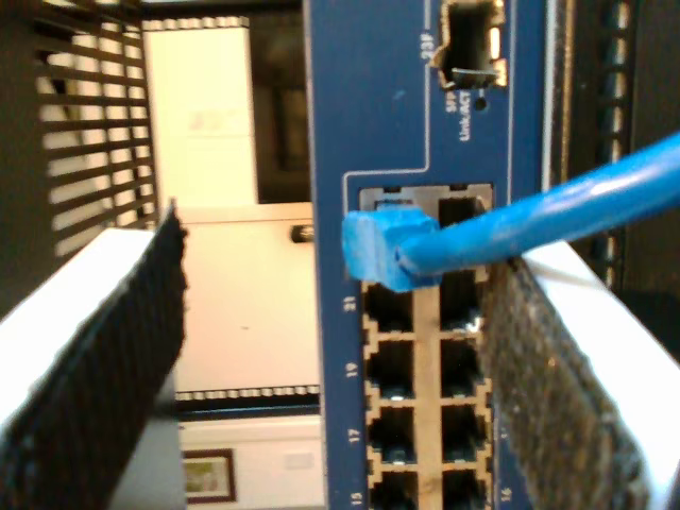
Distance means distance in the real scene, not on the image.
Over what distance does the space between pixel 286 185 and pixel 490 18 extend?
169.9 centimetres

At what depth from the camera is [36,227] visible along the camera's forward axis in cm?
31.3

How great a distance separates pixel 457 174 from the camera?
121 mm

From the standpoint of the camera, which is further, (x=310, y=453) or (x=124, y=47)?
(x=310, y=453)

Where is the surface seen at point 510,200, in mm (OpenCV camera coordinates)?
(31, -10, 122)

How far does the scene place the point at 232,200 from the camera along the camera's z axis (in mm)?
1736

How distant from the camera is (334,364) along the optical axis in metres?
0.129

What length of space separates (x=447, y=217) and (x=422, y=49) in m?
0.031

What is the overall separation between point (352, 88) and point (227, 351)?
1446mm

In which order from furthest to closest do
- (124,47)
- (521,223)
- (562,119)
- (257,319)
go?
(257,319)
(124,47)
(562,119)
(521,223)

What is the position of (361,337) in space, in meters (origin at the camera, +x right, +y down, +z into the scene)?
(0.003, 0.017, 0.128)

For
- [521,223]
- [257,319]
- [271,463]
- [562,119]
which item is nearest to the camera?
[521,223]

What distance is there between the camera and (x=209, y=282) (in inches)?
60.59

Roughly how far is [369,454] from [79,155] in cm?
29.0

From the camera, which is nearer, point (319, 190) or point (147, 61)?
point (319, 190)

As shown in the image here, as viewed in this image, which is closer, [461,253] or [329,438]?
[461,253]

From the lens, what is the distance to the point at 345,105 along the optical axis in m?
0.118

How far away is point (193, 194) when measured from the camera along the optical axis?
173.1cm

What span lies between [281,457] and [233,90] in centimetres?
129.0

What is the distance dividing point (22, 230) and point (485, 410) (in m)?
0.251

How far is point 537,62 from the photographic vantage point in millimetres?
117

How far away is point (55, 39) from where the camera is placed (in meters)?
0.329

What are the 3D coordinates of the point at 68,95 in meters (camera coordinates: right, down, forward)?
(-0.147, -0.083, 0.344)
